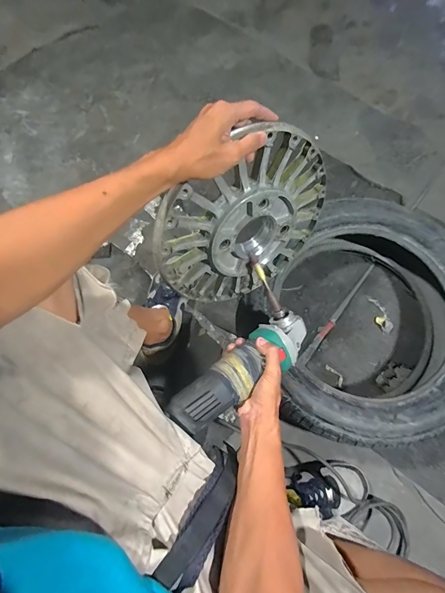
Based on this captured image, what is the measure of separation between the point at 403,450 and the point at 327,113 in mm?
965

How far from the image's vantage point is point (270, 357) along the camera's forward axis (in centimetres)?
48.4

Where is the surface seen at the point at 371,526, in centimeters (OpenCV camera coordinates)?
(30.8, 47.9, 67.4)

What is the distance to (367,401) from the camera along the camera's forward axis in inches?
23.98

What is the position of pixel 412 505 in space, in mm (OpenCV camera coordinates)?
(397, 436, 678)

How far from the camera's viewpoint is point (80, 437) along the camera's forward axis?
350 millimetres

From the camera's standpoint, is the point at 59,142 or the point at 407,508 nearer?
the point at 407,508

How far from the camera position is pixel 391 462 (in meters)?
0.709

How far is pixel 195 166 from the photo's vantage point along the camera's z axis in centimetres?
36.0

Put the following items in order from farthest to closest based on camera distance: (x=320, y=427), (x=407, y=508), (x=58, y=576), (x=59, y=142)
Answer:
(x=59, y=142) → (x=407, y=508) → (x=320, y=427) → (x=58, y=576)

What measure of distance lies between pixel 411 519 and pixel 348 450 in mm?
171

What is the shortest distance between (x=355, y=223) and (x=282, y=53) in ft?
2.496

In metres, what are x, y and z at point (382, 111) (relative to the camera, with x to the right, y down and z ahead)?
(0.502, -0.582, 1.021)

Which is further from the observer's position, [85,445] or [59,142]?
[59,142]

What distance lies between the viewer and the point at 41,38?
1.171 metres

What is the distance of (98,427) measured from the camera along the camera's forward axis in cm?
35.6

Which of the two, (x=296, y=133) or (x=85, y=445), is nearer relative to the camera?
(x=85, y=445)

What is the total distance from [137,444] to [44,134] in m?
1.081

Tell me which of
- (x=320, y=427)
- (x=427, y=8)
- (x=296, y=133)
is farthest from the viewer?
(x=427, y=8)

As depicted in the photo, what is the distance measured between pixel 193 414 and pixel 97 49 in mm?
1290

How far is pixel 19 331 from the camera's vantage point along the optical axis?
323 mm

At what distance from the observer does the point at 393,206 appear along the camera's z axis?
70.2cm

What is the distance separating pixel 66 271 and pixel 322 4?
4.717 feet
